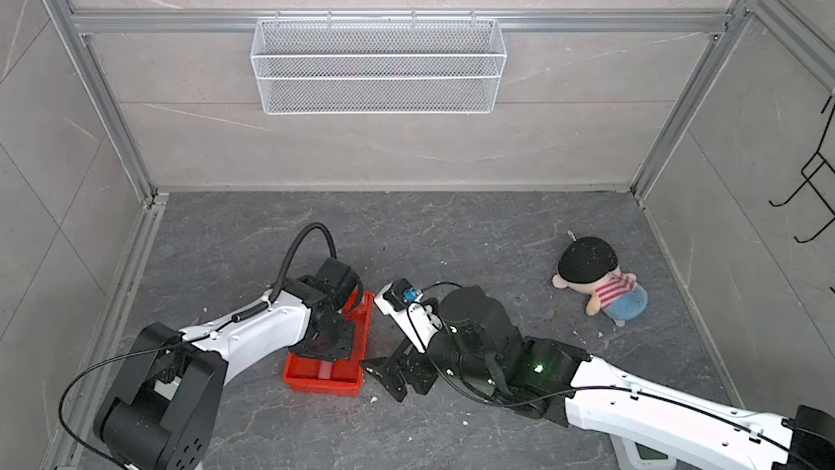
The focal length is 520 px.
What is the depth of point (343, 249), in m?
1.122
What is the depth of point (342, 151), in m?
1.190
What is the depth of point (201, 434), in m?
0.496
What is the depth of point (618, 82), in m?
1.062
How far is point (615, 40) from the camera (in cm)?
99.0
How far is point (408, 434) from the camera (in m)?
0.873
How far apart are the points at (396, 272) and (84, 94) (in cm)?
71.7
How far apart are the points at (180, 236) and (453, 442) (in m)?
0.718
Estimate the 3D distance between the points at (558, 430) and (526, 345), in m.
0.367
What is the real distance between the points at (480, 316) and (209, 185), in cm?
89.3
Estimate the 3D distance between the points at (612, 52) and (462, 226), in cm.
45.5
